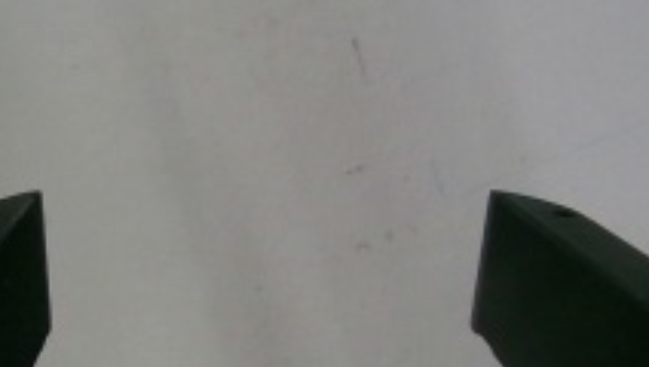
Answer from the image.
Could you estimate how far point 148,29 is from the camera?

~0.22 m

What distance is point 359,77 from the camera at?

~0.24 m

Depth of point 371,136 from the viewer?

~0.24 m

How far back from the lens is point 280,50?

~0.23 m

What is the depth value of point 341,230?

~0.24 m

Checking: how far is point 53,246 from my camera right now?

~0.22 m

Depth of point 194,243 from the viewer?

~0.23 m

